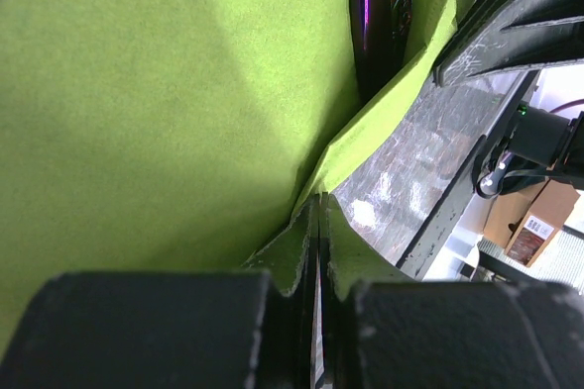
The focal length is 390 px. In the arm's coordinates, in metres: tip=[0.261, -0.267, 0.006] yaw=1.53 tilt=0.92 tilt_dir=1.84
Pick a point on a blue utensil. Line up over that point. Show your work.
Blue utensil: pixel (365, 4)
Where the gripper would land: (310, 197)
Error right in the image ≈ 0.019 m
Error up in the image ≈ 0.070 m
Image right, in the arm's axes = (cos(yaw), sin(yaw)) = (cos(1.53), sin(1.53)) = (0.041, 0.999)
Image up, in the arm's axes = (-sin(yaw), cos(yaw)) = (-0.999, 0.041)
Move = error right * image right + error up * image up = 0.019 * (0.041, 0.999) + 0.070 * (-0.999, 0.041) = (-0.069, 0.022) m
Target = tip + move = (0.261, -0.267) + (-0.069, 0.022) = (0.192, -0.245) m
Length of the move = sqrt((-0.069)^2 + 0.022^2) = 0.072 m
Lined up before moving (within 0.02 m)? 0.072 >= 0.02, so no
